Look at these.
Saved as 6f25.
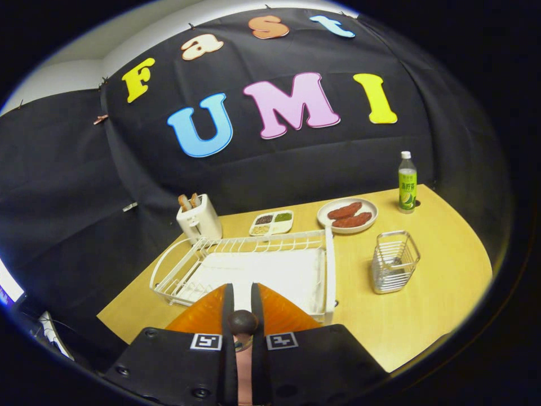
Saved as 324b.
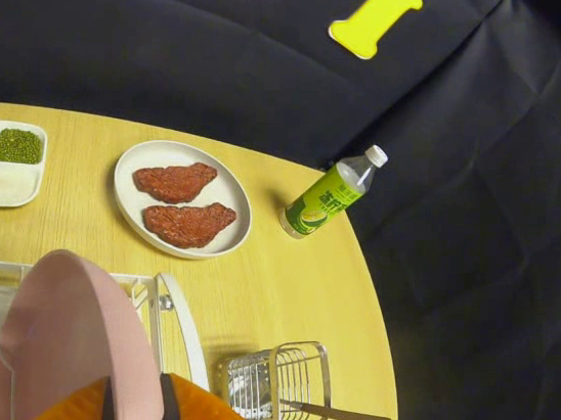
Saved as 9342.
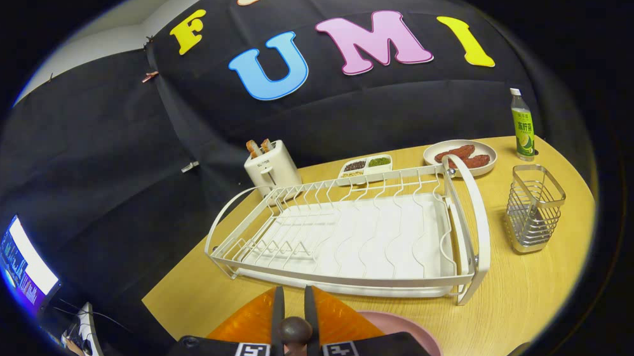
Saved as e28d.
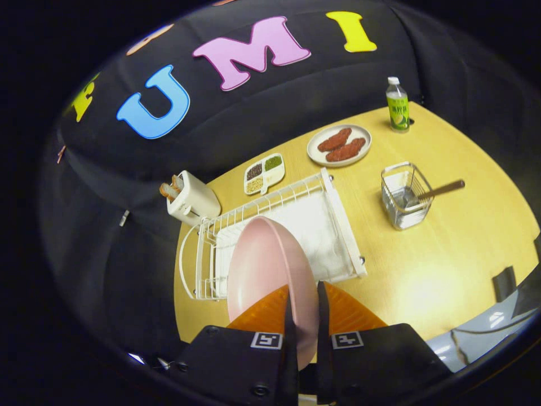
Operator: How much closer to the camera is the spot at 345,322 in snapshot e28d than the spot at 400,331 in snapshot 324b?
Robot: 0.818 m
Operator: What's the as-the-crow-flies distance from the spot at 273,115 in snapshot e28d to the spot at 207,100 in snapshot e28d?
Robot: ~0.279 m
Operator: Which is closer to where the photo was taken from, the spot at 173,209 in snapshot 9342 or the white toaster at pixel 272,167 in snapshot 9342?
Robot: the white toaster at pixel 272,167 in snapshot 9342
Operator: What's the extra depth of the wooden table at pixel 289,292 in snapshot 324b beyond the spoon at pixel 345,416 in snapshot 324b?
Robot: ~0.226 m
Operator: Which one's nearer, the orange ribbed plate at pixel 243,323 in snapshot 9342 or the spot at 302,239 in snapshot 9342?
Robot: the orange ribbed plate at pixel 243,323 in snapshot 9342
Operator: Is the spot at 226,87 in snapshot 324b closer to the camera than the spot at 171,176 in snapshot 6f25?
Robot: yes
